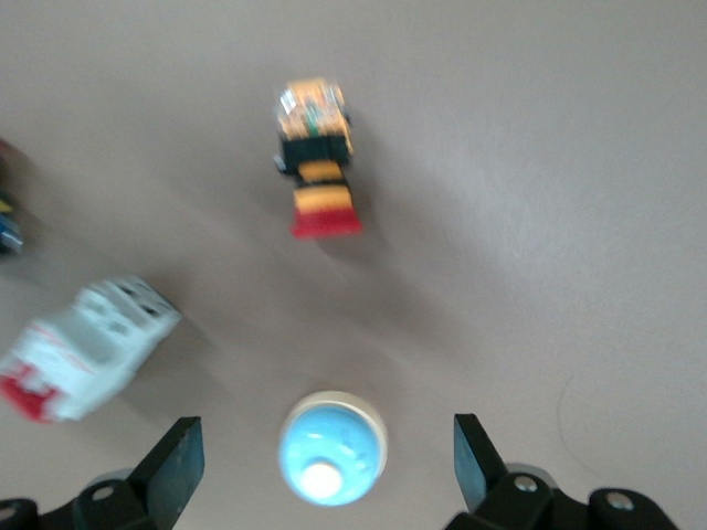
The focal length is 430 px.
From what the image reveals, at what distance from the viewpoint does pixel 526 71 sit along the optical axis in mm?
220

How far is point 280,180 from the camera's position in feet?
0.815

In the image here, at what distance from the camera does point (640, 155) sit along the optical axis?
0.720 ft

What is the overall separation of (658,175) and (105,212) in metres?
0.319

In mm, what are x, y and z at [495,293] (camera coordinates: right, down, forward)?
(79, 15, 242)

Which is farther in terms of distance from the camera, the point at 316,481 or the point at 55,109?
the point at 55,109

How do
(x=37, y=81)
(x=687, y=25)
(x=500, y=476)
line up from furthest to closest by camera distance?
(x=37, y=81)
(x=687, y=25)
(x=500, y=476)

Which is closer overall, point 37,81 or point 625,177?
point 625,177

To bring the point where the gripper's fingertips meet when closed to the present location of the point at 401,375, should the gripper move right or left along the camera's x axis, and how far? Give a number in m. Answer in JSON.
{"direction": "right", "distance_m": 0.038}

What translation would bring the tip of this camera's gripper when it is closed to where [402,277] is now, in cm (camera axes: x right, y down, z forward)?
(3.8, -5.3, 8.4)

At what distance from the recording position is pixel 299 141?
0.217m

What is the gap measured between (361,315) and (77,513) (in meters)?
0.175

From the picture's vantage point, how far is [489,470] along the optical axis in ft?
0.372

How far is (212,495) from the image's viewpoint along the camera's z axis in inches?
11.50

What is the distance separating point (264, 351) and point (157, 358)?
75mm

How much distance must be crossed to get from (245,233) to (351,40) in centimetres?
12.4

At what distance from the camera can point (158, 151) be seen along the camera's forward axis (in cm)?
25.6

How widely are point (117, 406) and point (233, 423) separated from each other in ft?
0.276

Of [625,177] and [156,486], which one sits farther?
[625,177]

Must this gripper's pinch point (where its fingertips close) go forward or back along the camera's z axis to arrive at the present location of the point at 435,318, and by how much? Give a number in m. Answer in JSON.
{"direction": "forward", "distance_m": 0.086}

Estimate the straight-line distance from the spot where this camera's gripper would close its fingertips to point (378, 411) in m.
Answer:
0.108

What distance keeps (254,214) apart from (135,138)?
3.41 inches

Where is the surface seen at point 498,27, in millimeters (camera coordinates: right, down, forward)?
(74, -124, 219)

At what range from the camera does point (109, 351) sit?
0.748 feet

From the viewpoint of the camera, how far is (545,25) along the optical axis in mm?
216

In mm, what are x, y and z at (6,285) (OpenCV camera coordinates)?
(-237, 13, 287)

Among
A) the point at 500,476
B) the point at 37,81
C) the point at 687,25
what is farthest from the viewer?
the point at 37,81
